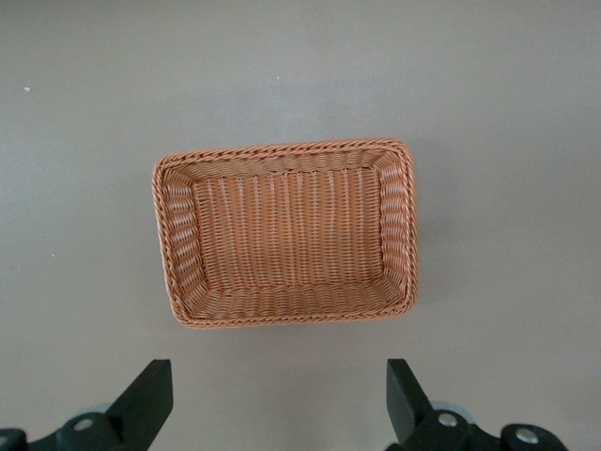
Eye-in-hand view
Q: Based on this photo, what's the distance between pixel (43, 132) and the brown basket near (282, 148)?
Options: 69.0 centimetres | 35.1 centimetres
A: 35.1 centimetres
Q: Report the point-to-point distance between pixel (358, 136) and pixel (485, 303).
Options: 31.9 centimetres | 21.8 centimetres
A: 31.9 centimetres
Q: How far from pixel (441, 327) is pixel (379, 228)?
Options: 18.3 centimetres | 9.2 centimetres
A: 18.3 centimetres
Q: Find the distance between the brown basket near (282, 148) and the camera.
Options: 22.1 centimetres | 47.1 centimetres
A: 47.1 centimetres
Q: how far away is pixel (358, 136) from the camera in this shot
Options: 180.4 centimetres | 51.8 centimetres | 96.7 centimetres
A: 51.8 centimetres
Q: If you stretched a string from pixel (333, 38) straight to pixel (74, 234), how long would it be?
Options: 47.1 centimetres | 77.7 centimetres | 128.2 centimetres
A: 47.1 centimetres
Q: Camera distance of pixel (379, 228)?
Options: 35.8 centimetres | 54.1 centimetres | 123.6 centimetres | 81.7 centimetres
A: 54.1 centimetres
